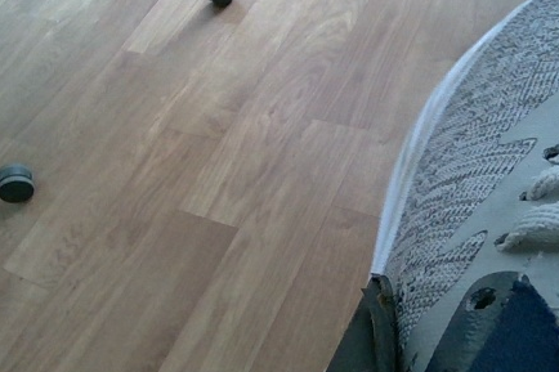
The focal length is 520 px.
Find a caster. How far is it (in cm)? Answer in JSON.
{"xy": [14, 187], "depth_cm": 78.0}
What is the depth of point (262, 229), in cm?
67.3
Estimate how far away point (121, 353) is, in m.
0.629
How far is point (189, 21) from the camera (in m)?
0.956
